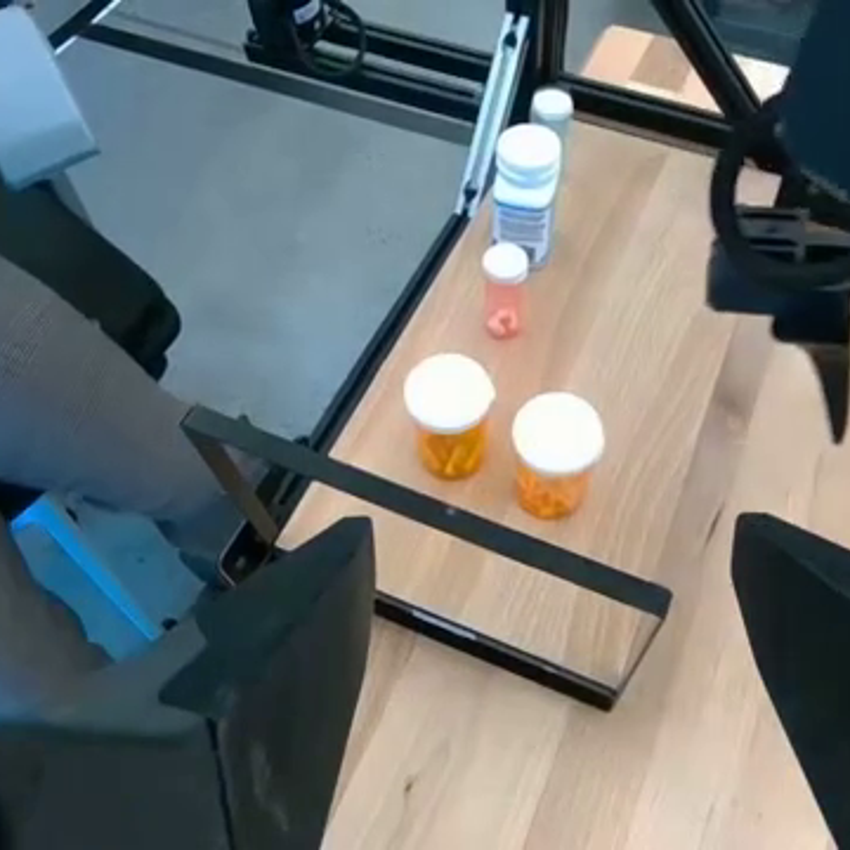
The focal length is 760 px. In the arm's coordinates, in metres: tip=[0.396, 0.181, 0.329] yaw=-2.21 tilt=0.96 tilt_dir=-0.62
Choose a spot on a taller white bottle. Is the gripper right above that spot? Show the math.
Taller white bottle: at (522, 185)
Where the gripper would land: (534, 822)
Offset right in the image ≈ -0.002 m
Offset up in the image ≈ 0.333 m
Image right, in the arm's axes = (cos(yaw), sin(yaw)) = (cos(-2.21), sin(-2.21)) = (-0.597, -0.803)
Image up, in the arm's axes = (-sin(yaw), cos(yaw)) = (0.803, -0.597)
Move = offset right × image right + offset up × image up = -0.002 × (-0.597, -0.803) + 0.333 × (0.803, -0.597) = (0.269, -0.197) m
Goal = tip + move = (0.396, 0.181) + (0.269, -0.197) = (0.665, -0.016) m
Distance to move = √(0.269² + (-0.197)²) = 0.333 m
Lined up (within 0.02 m)? 0.333 ≥ 0.02, so no
